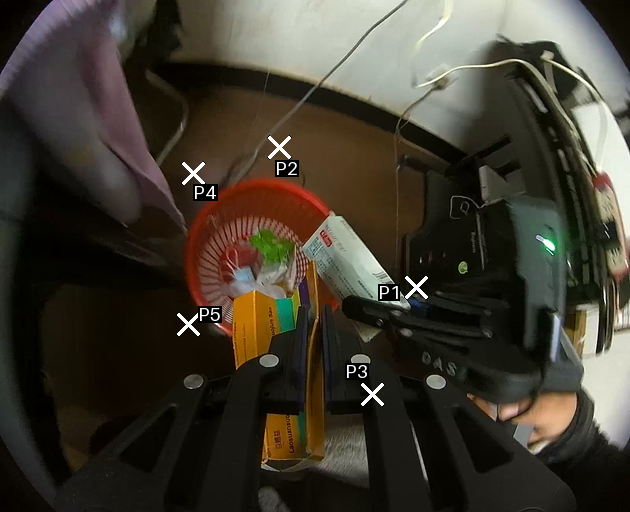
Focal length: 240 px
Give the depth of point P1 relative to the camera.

about 74.5 cm

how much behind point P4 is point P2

about 11.1 cm

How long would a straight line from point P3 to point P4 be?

about 79.5 cm

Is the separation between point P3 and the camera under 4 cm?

no

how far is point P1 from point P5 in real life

about 71.9 cm

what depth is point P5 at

about 62.0 cm

